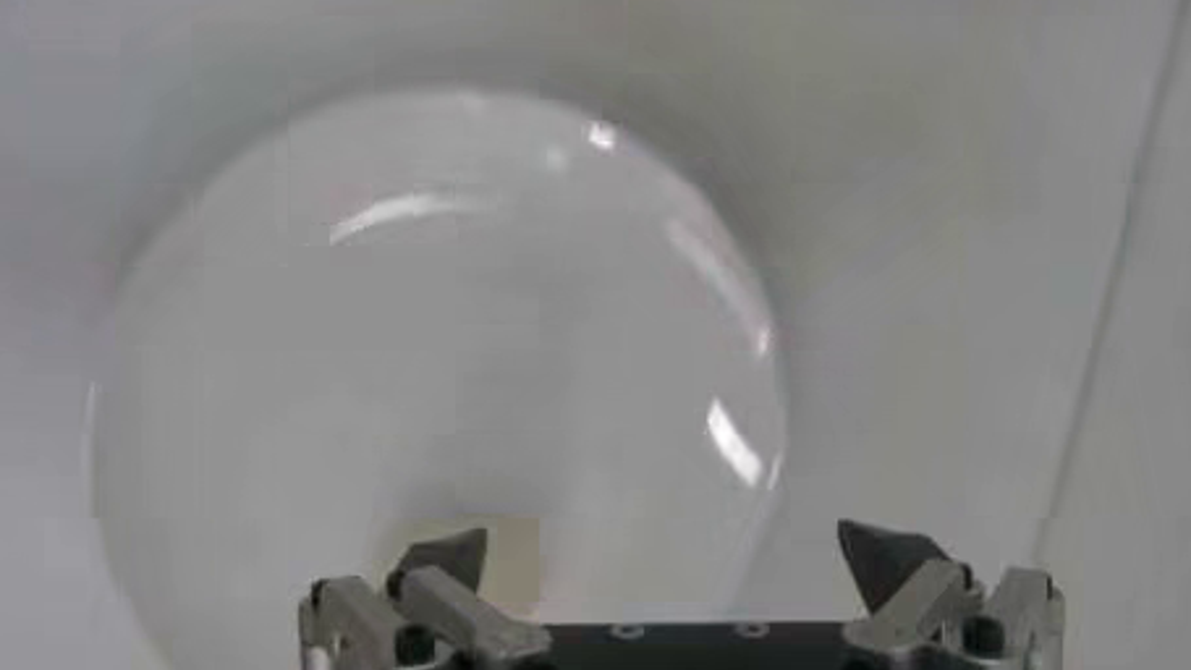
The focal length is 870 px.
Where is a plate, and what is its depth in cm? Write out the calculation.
Pixel: (441, 344)
Opposite edges: (97, 492), (759, 286)
Apparent size = √((759 - 97)² + (492 - 286)²) = 693 px
True size ≈ 30.6 cm
Depth = focal length · true size / apparent size = 870 · 30.6 / 693 = 38.4 cm
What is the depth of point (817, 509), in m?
0.472
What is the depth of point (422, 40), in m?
0.386
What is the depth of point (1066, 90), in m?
0.496
